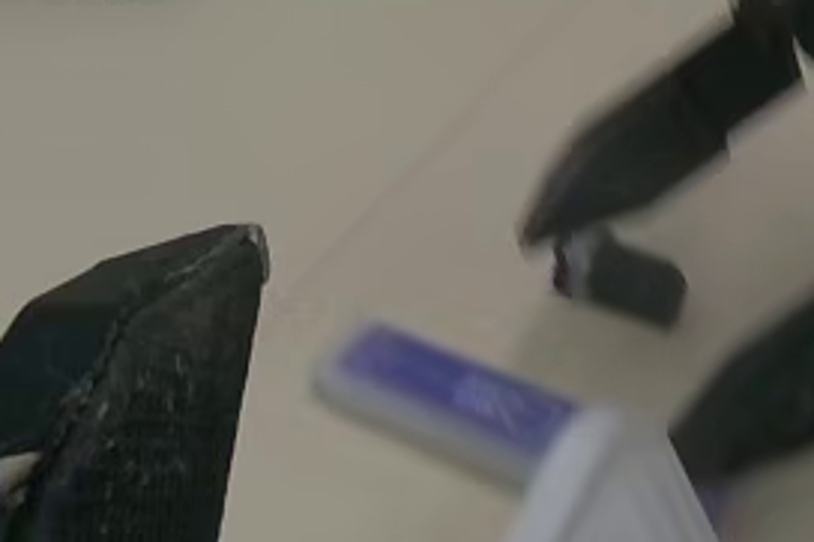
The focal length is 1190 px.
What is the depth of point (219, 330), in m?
0.092
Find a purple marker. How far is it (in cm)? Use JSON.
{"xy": [465, 399], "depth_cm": 30.0}
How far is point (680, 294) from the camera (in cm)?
32.8
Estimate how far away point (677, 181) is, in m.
0.266
